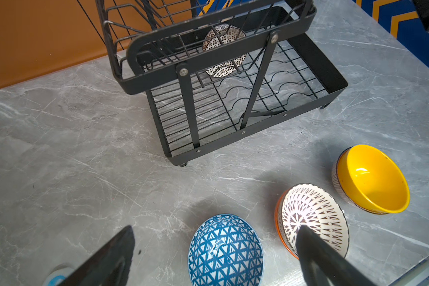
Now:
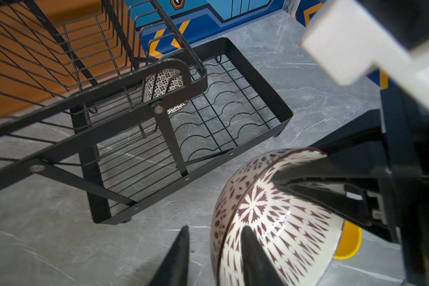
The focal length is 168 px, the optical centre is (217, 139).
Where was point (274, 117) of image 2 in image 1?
[323, 89]
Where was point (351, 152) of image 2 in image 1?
moved
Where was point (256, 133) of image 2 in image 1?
[303, 104]
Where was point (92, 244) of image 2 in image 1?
[154, 180]
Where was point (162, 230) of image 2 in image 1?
[214, 177]
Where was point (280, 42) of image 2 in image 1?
[329, 18]
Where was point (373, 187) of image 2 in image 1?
moved
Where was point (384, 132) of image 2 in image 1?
moved
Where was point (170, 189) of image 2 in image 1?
[227, 139]
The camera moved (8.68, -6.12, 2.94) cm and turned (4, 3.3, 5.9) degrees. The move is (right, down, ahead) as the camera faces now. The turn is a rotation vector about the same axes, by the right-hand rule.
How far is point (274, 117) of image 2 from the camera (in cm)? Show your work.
In image 1: (323, 89)
Lens distortion: small
Without the rotation = (323, 89) rotated by (-4, -3.3, -5.9) degrees = (303, 93)
Disparity in x = 303 - 274 = 29 px
Pixels from centre = 303 - 217 = 86 px
Depth = (focal length * move right - pixels from centre * move ahead) / disparity = (168 * 8.68 - 86 * 2.94) / 29 = (1458.24 - 252.84) / 29 = 1205.4 / 29 = 41.6 cm
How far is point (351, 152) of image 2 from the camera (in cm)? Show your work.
In image 1: it moved, so can't triangulate
Estimated depth ~ 10.7 cm
